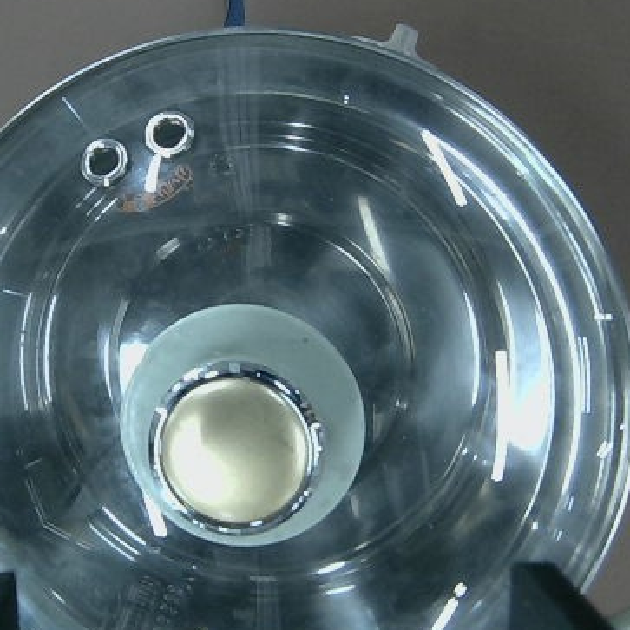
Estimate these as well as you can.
Right now, the lid is 7.0 cm from the gripper tips.
